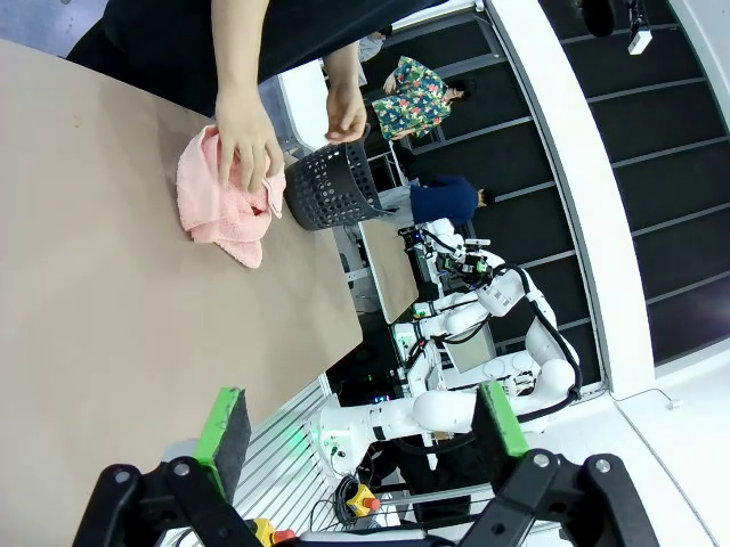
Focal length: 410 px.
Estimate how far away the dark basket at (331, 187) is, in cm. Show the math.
True size ≈ 20.2 cm
Opposite edges: (318, 151), (343, 225)
Apparent size = √((343 − 318)² + (225 − 151)²) = 78 px
Depth = focal length × true size ÷ apparent size = 410 × 20.2 ÷ 78 = 106.2 cm
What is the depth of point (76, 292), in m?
0.392
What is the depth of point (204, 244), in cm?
66.1
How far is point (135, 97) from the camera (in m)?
0.551
